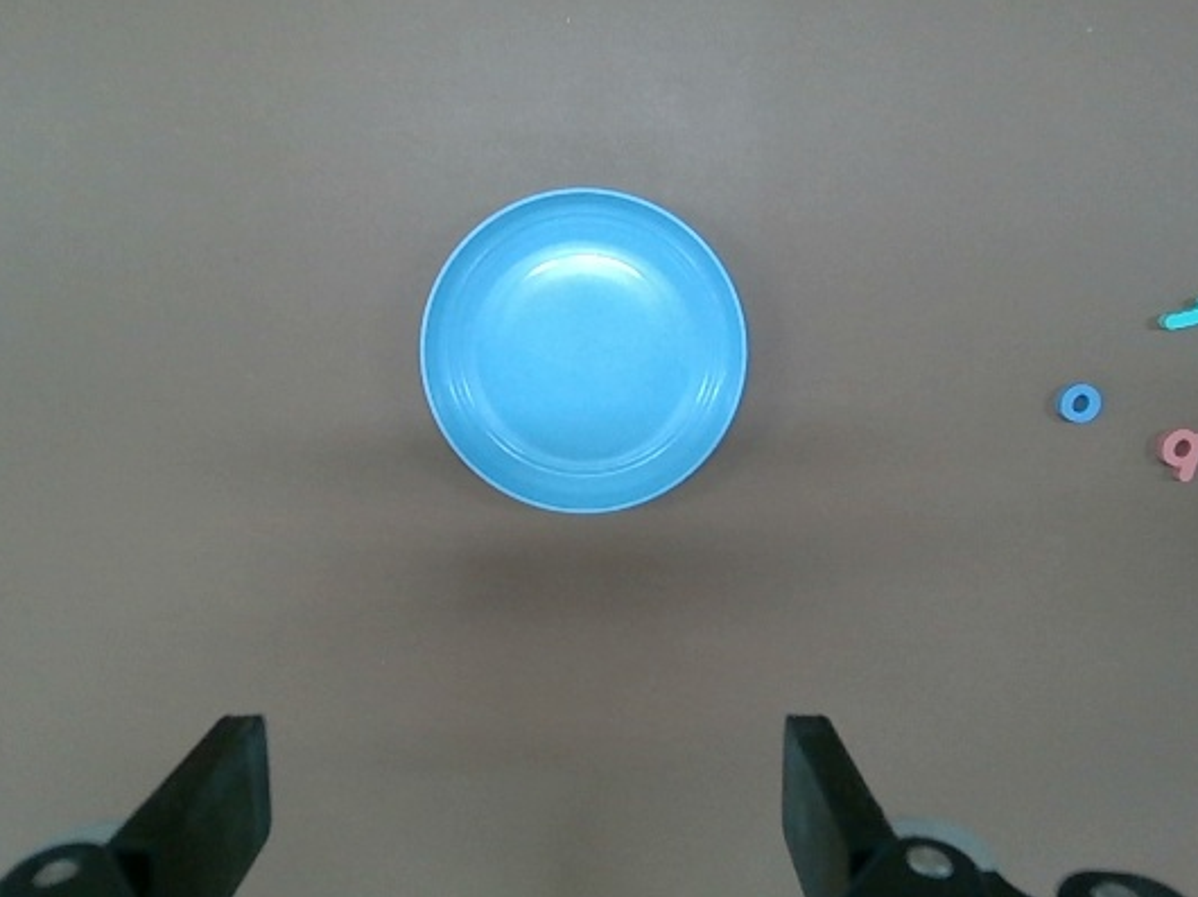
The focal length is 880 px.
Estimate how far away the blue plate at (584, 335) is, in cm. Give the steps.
Actual span ≈ 19.7 cm
Edge pixels: (421, 350), (744, 350)
Span in the image = 744 − 421 = 323 px
Depth = focal length × actual span ÷ span in the image = 880 × 19.7 ÷ 323 = 53.7 cm
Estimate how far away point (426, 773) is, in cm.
60.5
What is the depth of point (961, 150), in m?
0.531
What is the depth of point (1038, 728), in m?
0.591
